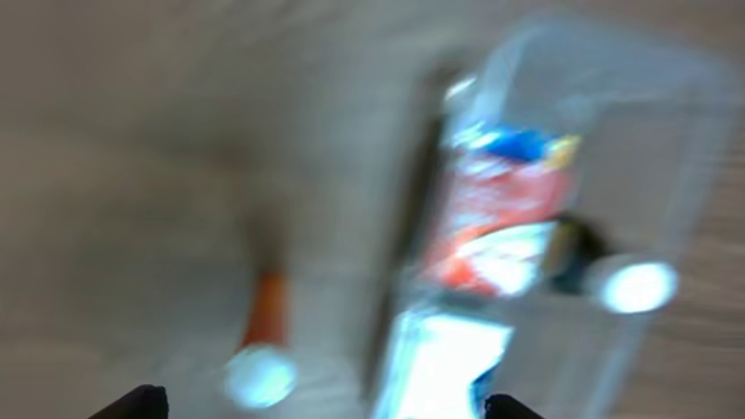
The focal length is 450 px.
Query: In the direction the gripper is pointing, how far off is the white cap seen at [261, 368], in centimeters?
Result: 10.4 centimeters
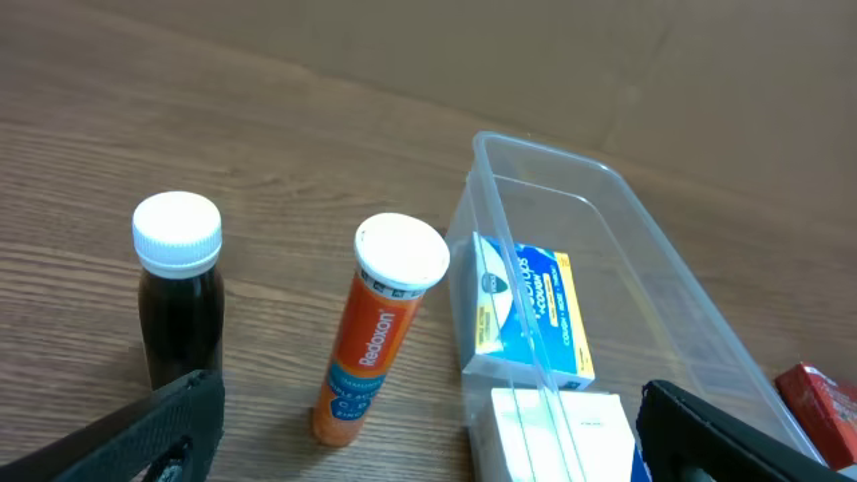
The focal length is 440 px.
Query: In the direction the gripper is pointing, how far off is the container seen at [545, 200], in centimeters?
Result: 27.5 centimeters
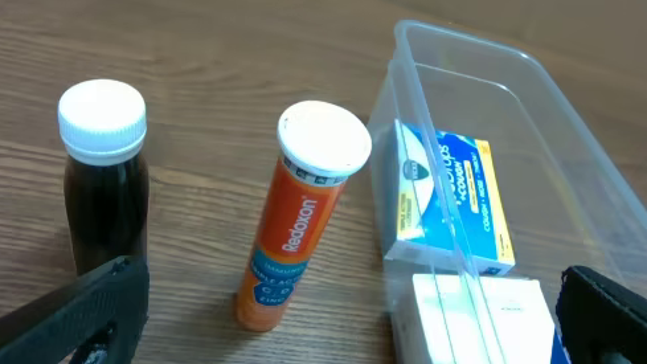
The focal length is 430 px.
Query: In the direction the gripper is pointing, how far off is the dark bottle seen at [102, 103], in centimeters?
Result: 7.5 centimeters
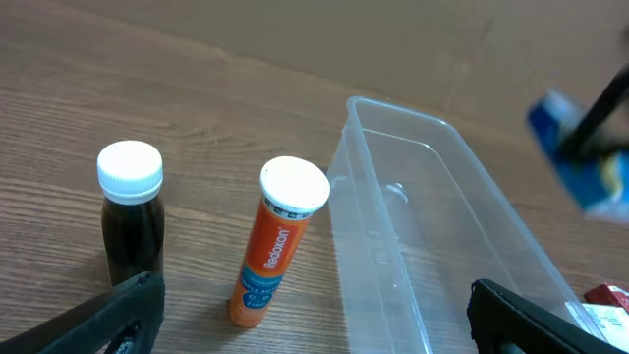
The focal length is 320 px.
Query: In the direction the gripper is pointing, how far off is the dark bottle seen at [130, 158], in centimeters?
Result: 7.5 centimeters
